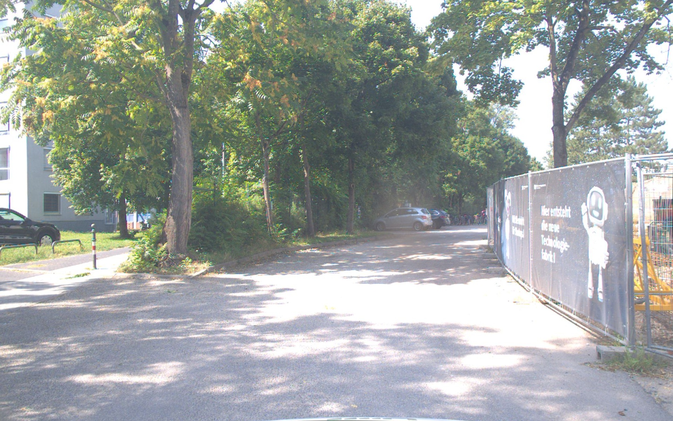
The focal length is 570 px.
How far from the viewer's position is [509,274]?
1206 cm

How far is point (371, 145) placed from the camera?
24.9 metres

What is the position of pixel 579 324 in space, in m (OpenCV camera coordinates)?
(3.11, 1.46, 7.41)

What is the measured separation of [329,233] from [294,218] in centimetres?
281

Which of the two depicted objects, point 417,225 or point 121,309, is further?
point 417,225

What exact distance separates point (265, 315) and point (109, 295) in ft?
11.6

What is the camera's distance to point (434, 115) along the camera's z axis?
26.2 metres

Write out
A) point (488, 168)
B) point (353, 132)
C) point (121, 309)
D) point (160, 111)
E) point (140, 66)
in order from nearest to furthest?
point (121, 309)
point (140, 66)
point (160, 111)
point (353, 132)
point (488, 168)

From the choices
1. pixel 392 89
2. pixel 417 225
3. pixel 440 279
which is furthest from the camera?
pixel 417 225

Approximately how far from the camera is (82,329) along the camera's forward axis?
7276mm

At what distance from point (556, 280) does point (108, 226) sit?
142 feet

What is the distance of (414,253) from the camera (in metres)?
17.7

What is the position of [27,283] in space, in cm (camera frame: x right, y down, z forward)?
(-634, 148, 1143)

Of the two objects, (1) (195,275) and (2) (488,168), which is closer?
(1) (195,275)

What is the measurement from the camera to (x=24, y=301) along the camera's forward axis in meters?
9.36

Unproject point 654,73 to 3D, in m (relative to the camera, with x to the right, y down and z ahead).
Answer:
(8.15, -3.33, 14.78)

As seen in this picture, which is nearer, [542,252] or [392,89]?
[542,252]

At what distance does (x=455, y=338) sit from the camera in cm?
673

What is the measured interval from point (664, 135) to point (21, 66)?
2648 inches

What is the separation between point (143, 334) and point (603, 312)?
547cm

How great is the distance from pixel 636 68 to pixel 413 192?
3103 cm

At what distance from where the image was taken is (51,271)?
1352cm

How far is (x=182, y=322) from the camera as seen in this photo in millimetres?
7685
